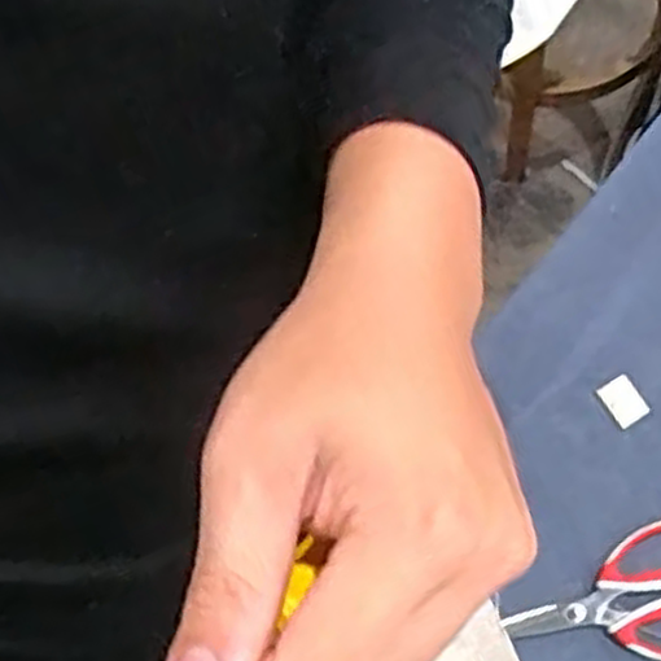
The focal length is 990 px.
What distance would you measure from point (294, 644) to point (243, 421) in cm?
5.7

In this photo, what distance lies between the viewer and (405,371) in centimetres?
26.0

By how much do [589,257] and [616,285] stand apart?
33 millimetres

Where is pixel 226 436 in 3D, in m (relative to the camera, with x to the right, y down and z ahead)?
(-0.025, 0.026, 0.249)

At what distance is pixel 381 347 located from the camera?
0.264 meters

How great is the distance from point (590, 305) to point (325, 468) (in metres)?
0.550

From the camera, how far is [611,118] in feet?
5.647

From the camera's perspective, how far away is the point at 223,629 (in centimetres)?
22.6

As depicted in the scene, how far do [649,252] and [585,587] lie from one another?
27.7cm

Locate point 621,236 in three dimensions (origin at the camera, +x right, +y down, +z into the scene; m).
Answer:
(0.229, -0.075, 0.779)

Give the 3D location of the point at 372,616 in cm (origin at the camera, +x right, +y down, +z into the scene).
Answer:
(0.9, 6.5, 22.0)

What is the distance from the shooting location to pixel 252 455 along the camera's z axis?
24.4cm

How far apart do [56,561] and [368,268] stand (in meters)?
0.168

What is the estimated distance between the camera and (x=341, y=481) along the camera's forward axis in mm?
238

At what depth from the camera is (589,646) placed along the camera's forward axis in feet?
2.080

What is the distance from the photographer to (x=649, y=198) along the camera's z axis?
799 mm

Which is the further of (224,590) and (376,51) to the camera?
(376,51)

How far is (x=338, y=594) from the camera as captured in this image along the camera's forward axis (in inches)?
8.86

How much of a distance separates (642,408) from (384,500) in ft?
1.718
